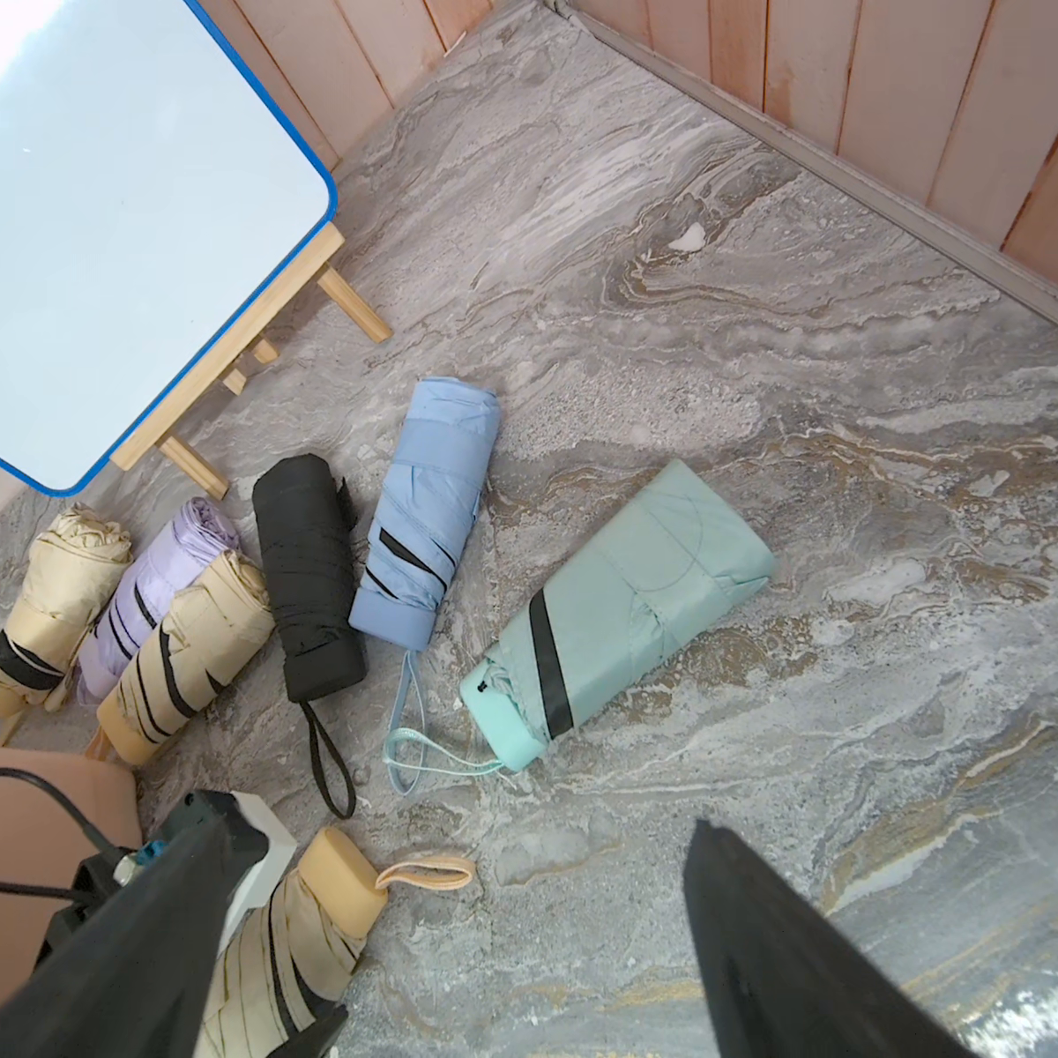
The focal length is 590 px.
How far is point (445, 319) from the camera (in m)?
0.446
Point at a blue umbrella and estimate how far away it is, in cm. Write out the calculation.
Position in the image: (433, 487)
Edge pixels: (369, 537), (456, 566)
Size in pixels = sqrt((456 - 369)^2 + (566 - 537)^2) = 92 px
Actual size ≈ 5.7 cm
Distance from the camera = focal length * actual size / size in pixels = 590 * 5.7 / 92 = 36.6 cm
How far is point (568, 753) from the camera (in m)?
0.314
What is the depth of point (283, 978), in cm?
30.4
